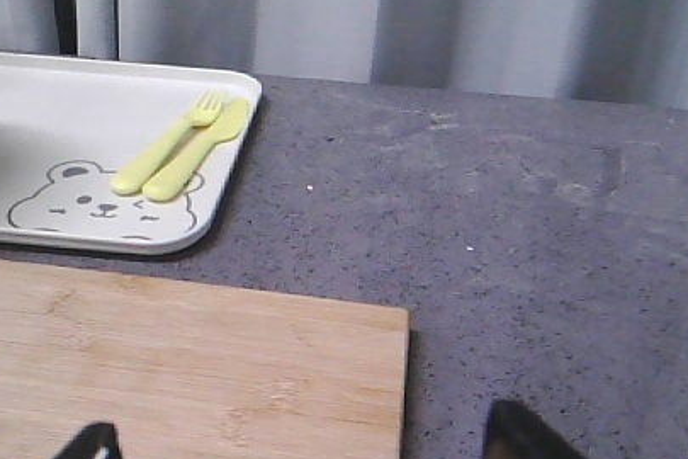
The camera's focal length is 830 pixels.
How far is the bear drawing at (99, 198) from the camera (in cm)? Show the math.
Real span ≈ 10.1 cm
Edge pixels: (35, 192), (190, 208)
Span in the image = √((190 - 35)² + (208 - 192)²) = 156 px
Distance from the camera = focal length × real span / span in the image = 830 × 10.1 / 156 = 53.7 cm
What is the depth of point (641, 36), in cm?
70.2
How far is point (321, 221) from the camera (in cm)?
52.4
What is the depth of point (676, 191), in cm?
56.6
